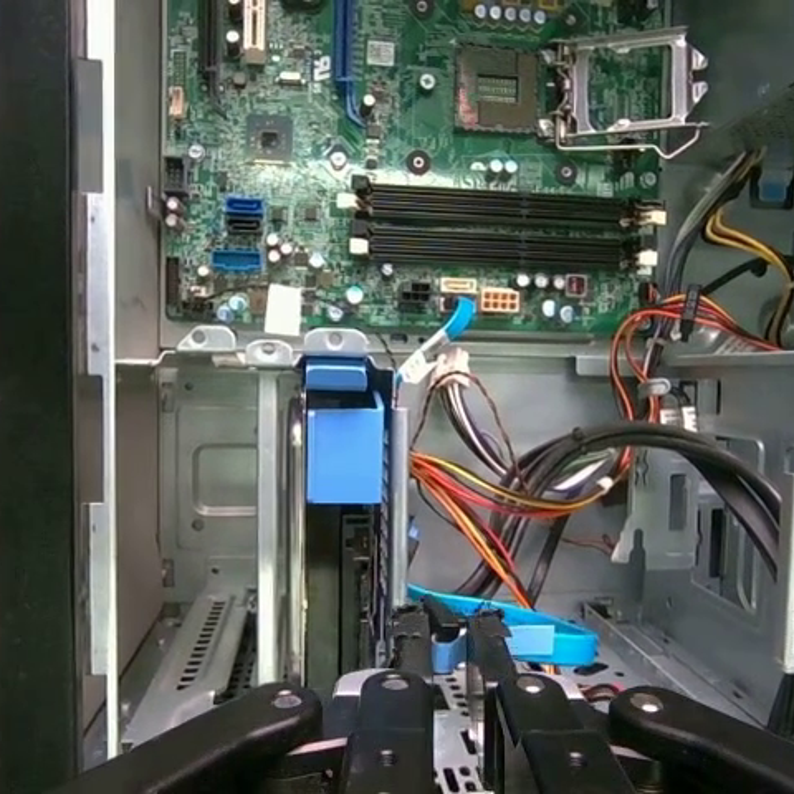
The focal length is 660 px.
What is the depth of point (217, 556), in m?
0.333
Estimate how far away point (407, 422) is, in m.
0.194
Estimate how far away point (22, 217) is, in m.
0.153
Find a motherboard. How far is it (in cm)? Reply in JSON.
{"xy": [363, 157], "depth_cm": 31.9}
